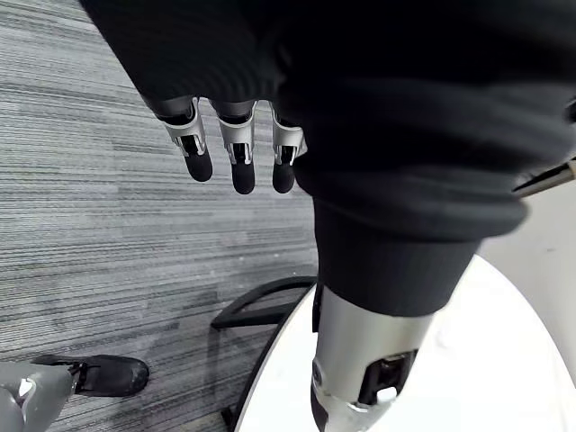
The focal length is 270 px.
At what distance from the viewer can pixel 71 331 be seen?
1.651ft

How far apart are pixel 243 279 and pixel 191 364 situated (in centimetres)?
20.7

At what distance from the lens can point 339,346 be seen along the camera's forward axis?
0.234ft

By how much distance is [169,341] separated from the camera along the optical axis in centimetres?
56.6

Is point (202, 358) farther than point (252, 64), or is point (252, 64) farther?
point (202, 358)

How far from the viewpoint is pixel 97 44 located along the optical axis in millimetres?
676

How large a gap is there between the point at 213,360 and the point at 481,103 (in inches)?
26.16

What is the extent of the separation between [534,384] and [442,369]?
233 mm

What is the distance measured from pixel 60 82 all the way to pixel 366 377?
85.5 centimetres

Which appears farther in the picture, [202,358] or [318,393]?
[202,358]

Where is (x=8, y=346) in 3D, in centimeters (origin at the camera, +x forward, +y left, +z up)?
(45.9, 49.3, -20.9)

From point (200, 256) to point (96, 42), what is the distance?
0.602m

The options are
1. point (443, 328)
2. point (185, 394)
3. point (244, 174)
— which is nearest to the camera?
point (244, 174)

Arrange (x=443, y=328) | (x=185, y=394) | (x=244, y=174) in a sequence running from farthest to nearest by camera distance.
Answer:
(x=185, y=394)
(x=443, y=328)
(x=244, y=174)

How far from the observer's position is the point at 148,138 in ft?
2.179

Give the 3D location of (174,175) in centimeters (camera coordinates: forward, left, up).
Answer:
(66.5, 29.5, 12.2)

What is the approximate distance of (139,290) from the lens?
1.861 feet

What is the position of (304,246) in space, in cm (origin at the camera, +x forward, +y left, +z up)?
(78.6, -2.9, -6.0)

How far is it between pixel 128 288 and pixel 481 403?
25.09 inches

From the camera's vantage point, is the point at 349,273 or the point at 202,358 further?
the point at 202,358

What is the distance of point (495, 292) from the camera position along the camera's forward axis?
1.508 feet

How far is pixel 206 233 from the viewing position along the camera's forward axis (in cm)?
66.0

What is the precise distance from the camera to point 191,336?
58.6 cm
